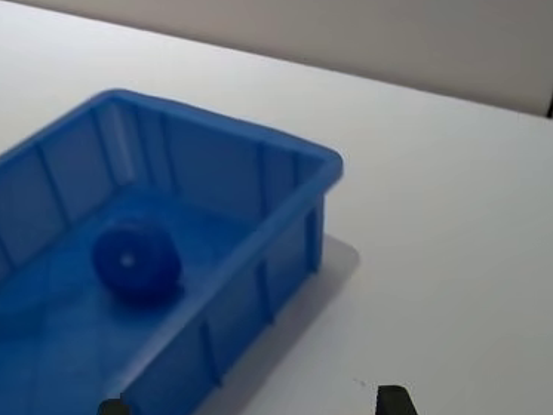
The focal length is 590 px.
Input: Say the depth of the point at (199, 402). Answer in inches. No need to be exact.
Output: About 11 inches
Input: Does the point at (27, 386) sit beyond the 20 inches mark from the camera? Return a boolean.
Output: False
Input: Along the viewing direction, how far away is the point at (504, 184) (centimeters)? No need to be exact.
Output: About 41 centimeters
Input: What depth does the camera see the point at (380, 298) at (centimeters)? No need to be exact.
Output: About 33 centimeters
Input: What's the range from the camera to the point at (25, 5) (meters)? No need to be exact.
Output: About 0.73 meters
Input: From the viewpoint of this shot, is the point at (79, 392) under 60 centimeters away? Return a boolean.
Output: True
